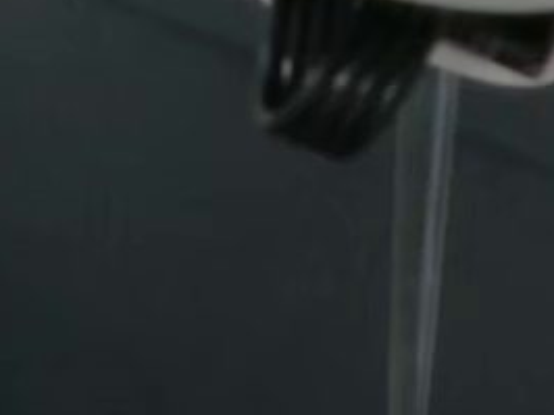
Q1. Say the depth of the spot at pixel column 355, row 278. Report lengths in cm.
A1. 52.3 cm.

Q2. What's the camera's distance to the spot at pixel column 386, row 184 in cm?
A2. 56.9 cm.

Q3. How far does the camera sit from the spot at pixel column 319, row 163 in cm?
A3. 58.1 cm.

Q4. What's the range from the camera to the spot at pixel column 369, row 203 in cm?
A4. 55.9 cm.

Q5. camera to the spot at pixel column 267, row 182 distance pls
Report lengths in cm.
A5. 57.2 cm.

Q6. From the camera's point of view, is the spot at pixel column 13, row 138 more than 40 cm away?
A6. Yes.

